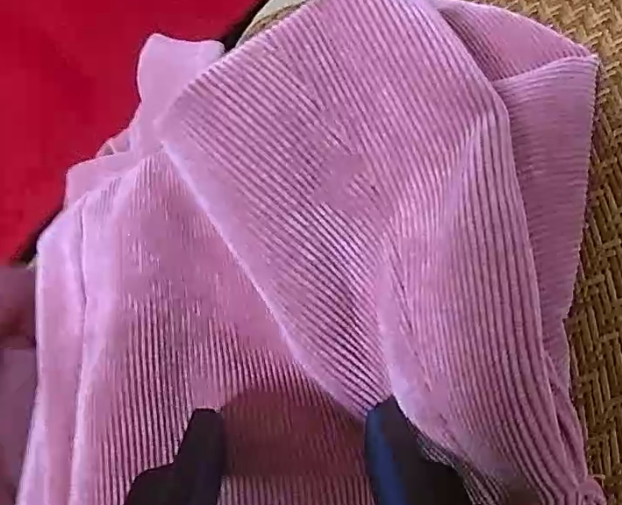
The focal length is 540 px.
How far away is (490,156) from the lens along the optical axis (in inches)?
4.01

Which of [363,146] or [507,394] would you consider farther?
[363,146]

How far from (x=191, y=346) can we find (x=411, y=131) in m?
0.071

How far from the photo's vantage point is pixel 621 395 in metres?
0.104

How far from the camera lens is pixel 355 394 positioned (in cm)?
11.1

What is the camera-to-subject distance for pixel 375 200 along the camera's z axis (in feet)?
0.383

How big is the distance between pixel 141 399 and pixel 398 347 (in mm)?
63

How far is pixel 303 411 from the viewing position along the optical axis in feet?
0.375

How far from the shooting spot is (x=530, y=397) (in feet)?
0.291

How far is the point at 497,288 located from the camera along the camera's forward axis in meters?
0.094

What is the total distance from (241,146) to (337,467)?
7.6 cm

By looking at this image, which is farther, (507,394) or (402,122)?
(402,122)

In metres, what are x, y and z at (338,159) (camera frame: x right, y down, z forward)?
(0.006, -0.021, 0.121)

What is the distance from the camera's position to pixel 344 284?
0.117 m

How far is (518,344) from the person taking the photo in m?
0.091

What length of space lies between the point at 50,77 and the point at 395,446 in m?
0.429

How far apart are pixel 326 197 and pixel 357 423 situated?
0.165ft

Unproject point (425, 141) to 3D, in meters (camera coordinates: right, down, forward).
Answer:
(0.024, -0.024, 0.111)

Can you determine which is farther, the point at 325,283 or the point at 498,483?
the point at 325,283

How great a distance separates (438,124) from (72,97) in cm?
38.4

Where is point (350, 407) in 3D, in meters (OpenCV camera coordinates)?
(0.009, 0.033, 0.112)
